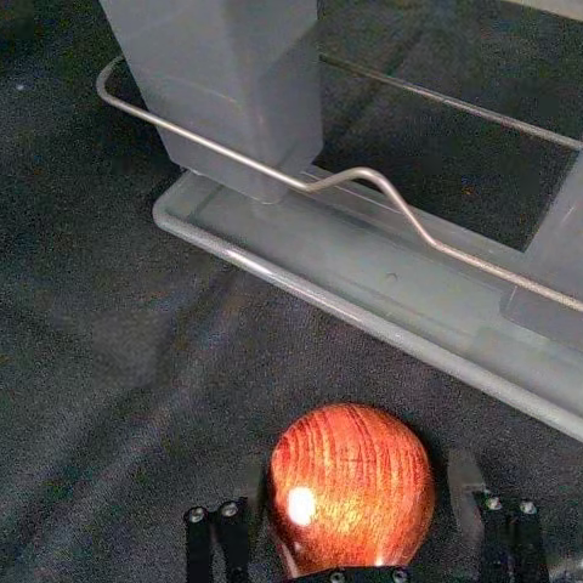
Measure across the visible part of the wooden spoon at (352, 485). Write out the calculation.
Actual span ≈ 6.0 cm
Edge pixels: (270, 493), (432, 479)
Apparent span = √((432 - 270)² + (493 - 479)²) = 163 px
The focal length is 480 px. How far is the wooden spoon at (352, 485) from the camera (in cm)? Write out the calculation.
Depth = focal length × actual span / apparent span = 480 × 6.0 / 163 = 17.7 cm
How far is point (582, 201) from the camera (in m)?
0.115
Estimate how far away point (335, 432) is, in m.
0.178
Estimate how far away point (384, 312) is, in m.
0.214
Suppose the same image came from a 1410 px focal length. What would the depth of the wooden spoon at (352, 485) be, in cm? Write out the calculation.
Depth = focal length × actual span / apparent span = 1410 × 6.0 / 163 = 51.9 cm
